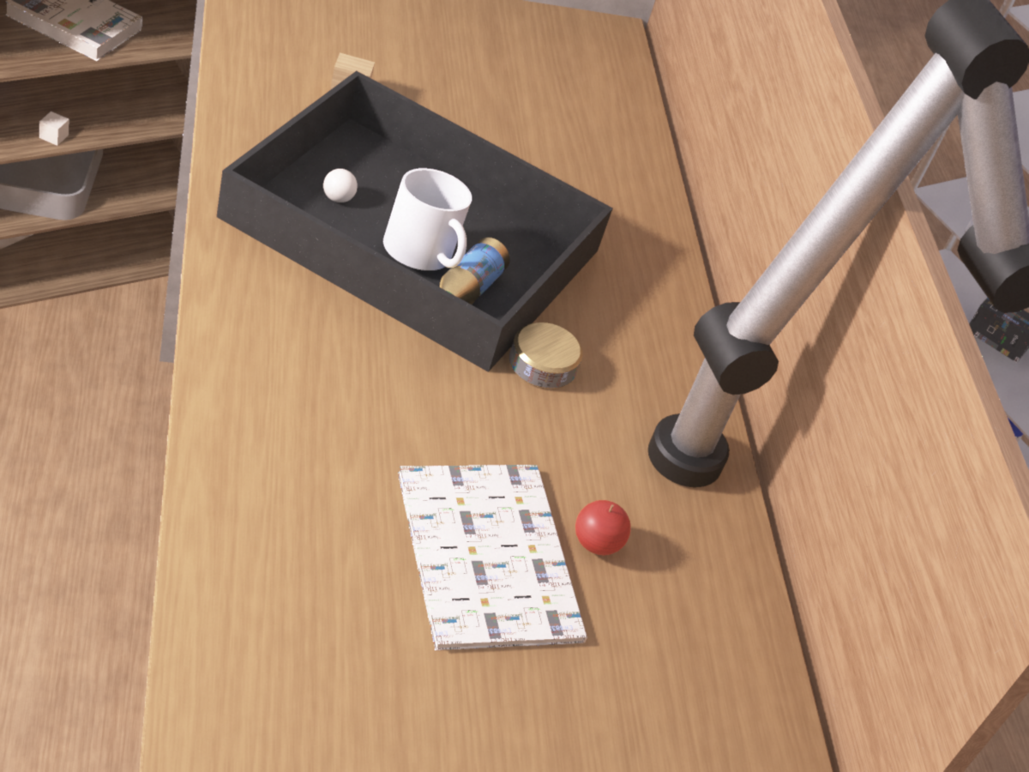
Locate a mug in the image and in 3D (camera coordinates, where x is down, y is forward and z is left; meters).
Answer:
(425, 225), at (-0.195, 1.922, 0.108)

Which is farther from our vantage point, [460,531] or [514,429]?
[514,429]

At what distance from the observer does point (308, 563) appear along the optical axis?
1.635m

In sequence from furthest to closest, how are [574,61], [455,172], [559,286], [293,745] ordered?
1. [574,61]
2. [455,172]
3. [559,286]
4. [293,745]

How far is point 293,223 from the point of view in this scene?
75.32 inches

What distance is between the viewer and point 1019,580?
132.5 centimetres

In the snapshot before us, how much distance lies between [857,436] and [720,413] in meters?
0.178

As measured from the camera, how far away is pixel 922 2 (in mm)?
4707

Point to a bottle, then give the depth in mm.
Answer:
(477, 270), 1939 mm

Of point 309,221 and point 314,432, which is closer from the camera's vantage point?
point 314,432

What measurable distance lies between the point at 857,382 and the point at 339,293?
2.099ft

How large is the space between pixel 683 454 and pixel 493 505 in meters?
0.241

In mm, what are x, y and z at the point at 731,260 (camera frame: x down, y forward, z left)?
(-164, 2068, -284)

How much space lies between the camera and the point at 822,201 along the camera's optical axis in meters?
1.618

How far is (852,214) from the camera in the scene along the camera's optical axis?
1.594 m

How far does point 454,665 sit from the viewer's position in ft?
5.214

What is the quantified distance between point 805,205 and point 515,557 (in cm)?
54.3

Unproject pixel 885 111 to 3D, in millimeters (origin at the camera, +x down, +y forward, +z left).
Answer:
(-734, 4230, -991)

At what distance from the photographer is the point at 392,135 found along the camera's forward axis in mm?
2153
